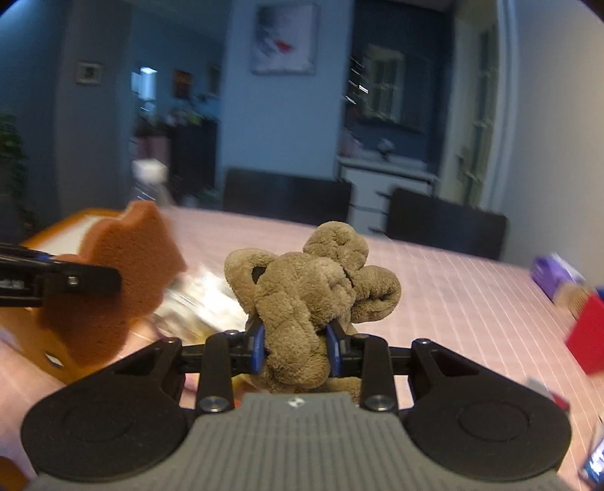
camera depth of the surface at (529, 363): 0.33 meters
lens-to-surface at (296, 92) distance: 1.75 meters
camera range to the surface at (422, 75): 1.95 meters
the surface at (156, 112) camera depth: 2.54 meters
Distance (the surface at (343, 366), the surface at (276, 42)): 2.16 meters
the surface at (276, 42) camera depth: 1.59 meters
